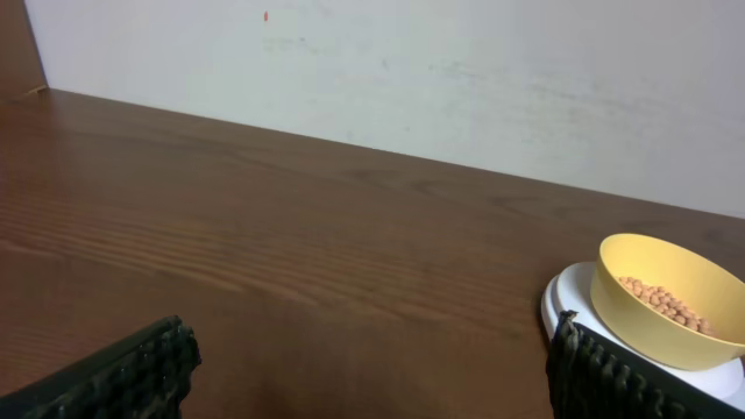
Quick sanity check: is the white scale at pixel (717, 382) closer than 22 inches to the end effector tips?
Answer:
Yes.
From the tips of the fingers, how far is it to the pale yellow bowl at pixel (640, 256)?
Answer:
Around 0.338 meters.
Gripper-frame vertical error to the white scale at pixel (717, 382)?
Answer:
Down: 0.161 meters.
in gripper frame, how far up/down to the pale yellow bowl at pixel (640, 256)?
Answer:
Down: 0.112 meters.
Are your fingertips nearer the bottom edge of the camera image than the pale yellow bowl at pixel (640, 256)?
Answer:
Yes.
